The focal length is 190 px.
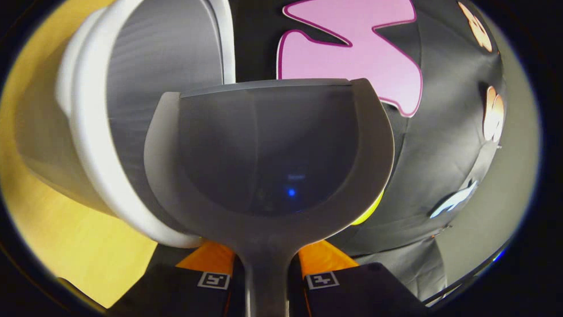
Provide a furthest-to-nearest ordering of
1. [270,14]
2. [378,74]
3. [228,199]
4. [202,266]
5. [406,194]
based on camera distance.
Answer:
[406,194] > [378,74] > [270,14] > [228,199] > [202,266]

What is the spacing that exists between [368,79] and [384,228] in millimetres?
518

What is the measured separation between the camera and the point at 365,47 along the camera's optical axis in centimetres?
24.5

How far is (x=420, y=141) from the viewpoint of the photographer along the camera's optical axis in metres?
0.347

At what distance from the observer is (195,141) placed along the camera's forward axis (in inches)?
5.81

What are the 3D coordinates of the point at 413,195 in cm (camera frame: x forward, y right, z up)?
(42.9, 39.3, -13.0)

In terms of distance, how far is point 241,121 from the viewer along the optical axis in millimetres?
148

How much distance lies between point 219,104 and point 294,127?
0.229 feet

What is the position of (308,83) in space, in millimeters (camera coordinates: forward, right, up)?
(150, 25, 75)

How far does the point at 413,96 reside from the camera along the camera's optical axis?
28.9 centimetres

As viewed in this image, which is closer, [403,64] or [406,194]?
[403,64]

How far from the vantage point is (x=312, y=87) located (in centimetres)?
14.9

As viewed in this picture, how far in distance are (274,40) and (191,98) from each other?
7.73 inches

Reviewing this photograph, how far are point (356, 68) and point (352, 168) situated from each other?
23.2cm

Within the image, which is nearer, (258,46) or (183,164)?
(183,164)

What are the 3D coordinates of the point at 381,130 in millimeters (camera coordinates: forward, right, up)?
(132, 82, 24)

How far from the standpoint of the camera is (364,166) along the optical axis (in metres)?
0.136

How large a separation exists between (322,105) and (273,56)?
181 millimetres

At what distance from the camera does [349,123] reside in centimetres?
14.9

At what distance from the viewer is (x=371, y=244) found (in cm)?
56.0

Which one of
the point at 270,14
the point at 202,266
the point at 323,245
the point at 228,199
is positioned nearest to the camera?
the point at 202,266

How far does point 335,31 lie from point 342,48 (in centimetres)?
3.8

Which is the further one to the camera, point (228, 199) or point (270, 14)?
point (270, 14)
